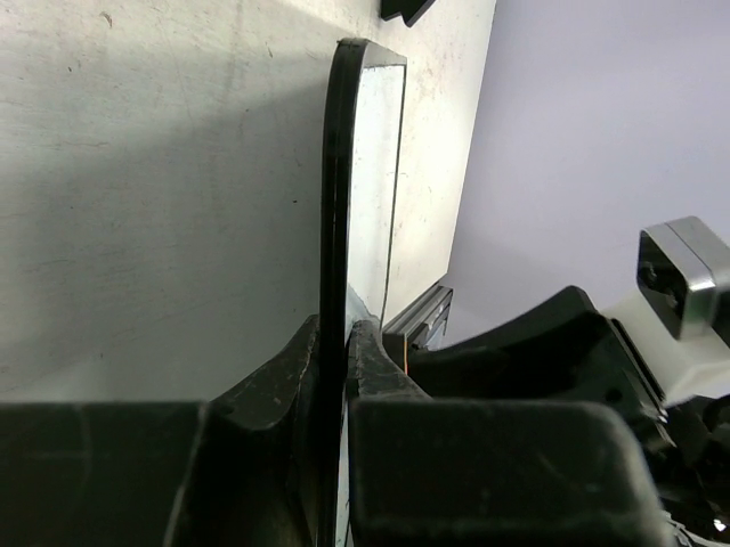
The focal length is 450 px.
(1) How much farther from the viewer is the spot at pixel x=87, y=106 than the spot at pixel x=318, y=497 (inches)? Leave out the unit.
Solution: 0.9
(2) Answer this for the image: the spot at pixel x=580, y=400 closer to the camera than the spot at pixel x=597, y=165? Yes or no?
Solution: Yes
